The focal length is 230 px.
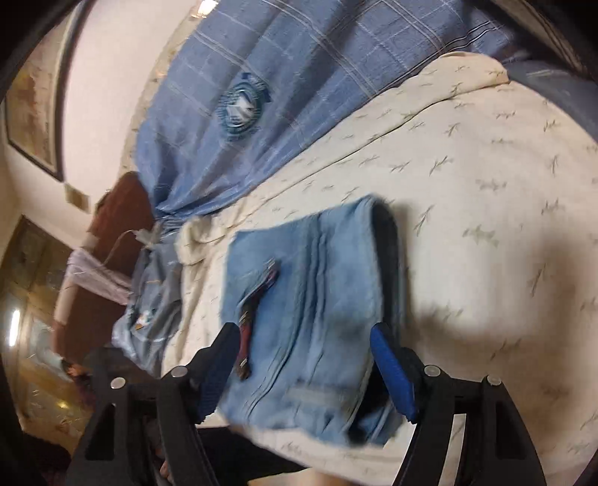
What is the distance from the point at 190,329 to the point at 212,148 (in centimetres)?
44.0

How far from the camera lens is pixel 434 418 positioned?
4.8cm

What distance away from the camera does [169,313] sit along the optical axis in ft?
1.720

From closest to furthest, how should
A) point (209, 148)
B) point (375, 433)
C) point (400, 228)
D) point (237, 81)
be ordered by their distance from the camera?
point (375, 433), point (400, 228), point (237, 81), point (209, 148)

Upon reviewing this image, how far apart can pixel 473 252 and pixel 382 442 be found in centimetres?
14.4

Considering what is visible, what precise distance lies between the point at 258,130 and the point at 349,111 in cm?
20.5

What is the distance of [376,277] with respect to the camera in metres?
0.146

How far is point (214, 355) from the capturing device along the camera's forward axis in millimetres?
83

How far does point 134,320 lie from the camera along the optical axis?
0.544 meters

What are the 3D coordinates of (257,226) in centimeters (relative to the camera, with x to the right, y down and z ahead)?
(-8.4, -6.7, 41.7)

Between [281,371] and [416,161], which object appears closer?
[281,371]

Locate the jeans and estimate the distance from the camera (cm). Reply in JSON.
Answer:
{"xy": [310, 299], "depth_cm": 17.5}

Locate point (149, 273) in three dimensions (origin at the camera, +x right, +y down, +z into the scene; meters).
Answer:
(-0.511, 0.036, 0.641)

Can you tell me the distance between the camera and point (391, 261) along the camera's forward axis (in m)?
0.159

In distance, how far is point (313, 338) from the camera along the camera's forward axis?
0.164 m

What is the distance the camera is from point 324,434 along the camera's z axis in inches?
4.61

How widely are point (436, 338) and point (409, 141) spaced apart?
20.1cm

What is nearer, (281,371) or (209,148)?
(281,371)
